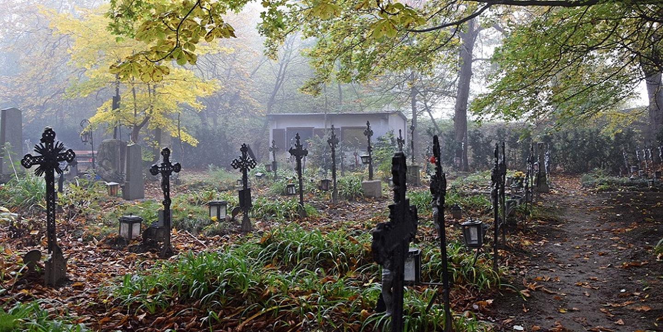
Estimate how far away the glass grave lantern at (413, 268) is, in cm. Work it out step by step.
Endpoints: (413, 247), (411, 284)
True size ≈ 29.0 cm
Apparent size = sqrt((413 - 411)^2 + (284 - 247)^2) = 37 px
Focal length ≈ 440 px
Depth = focal length * true size / apparent size = 440 * 29.0 / 37 = 344.9 cm
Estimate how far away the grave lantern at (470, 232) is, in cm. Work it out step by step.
Endpoints: (472, 220), (472, 248)
True size ≈ 31.3 cm
Apparent size = 248 - 220 = 28 px
Depth = focal length * true size / apparent size = 440 * 31.3 / 28 = 491.9 cm
